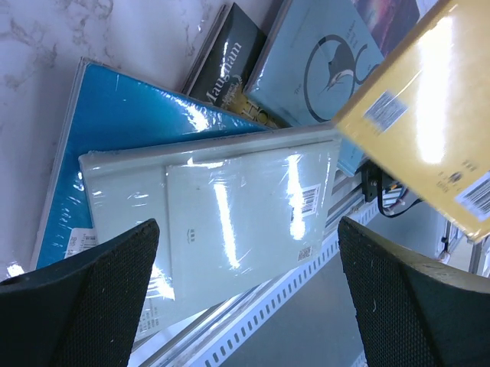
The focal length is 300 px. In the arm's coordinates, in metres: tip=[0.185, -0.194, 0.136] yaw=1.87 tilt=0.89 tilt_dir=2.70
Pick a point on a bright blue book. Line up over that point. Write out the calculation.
Bright blue book: at (320, 53)
Where the gripper would land: (180, 191)
Offset right in the picture ~ 0.174 m
Offset up in the picture ~ 0.104 m
Picture right, in the arm's axes = (cos(yaw), sin(yaw)) = (cos(1.87), sin(1.87)) = (-0.295, 0.956)
Picture up, in the arm's axes = (-sin(yaw), cos(yaw)) = (-0.956, -0.295)
Move = offset right * picture right + offset up * picture up = 0.174 * (-0.295, 0.956) + 0.104 * (-0.956, -0.295) = (-0.151, 0.136) m
Target = tip + move = (0.185, -0.194) + (-0.151, 0.136) = (0.034, -0.058) m
Distance to move = sqrt((-0.151)**2 + 0.136**2) = 0.203 m
Lined up before the move (within 0.02 m)? 0.203 >= 0.02, so no
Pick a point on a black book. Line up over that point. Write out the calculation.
Black book: at (228, 55)
Where the gripper would land: (180, 191)
Offset right in the picture ~ 0.070 m
Offset up in the picture ~ 0.096 m
Picture right, in the arm's axes = (cos(yaw), sin(yaw)) = (cos(1.87), sin(1.87)) = (-0.295, 0.956)
Picture up, in the arm's axes = (-sin(yaw), cos(yaw)) = (-0.956, -0.295)
Move = offset right * picture right + offset up * picture up = 0.070 * (-0.295, 0.956) + 0.096 * (-0.956, -0.295) = (-0.112, 0.039) m
Target = tip + move = (0.185, -0.194) + (-0.112, 0.039) = (0.073, -0.155) m
Distance to move = sqrt((-0.112)**2 + 0.039**2) = 0.119 m
Lined up before the move (within 0.02 m)? 0.119 >= 0.02, so no
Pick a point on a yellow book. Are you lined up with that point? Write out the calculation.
Yellow book: at (417, 118)
Where the gripper would land: (180, 191)
Offset right in the picture ~ 0.104 m
Offset up in the picture ~ 0.049 m
Picture right, in the arm's axes = (cos(yaw), sin(yaw)) = (cos(1.87), sin(1.87)) = (-0.295, 0.956)
Picture up, in the arm's axes = (-sin(yaw), cos(yaw)) = (-0.956, -0.295)
Move = offset right * picture right + offset up * picture up = 0.104 * (-0.295, 0.956) + 0.049 * (-0.956, -0.295) = (-0.078, 0.085) m
Target = tip + move = (0.185, -0.194) + (-0.078, 0.085) = (0.107, -0.109) m
Distance to move = sqrt((-0.078)**2 + 0.085**2) = 0.115 m
Lined up (within 0.02 m)? 0.115 >= 0.02, so no
